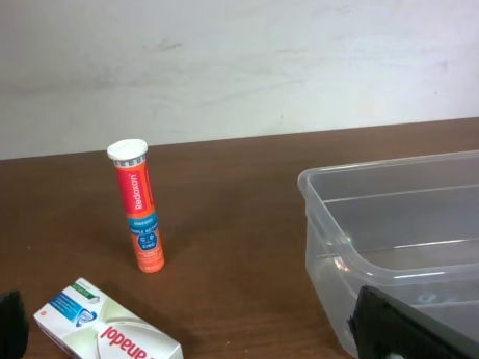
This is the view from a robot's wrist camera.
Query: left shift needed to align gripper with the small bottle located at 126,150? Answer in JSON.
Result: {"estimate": true}
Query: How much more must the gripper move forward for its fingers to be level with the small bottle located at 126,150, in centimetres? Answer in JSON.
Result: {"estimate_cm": 19}
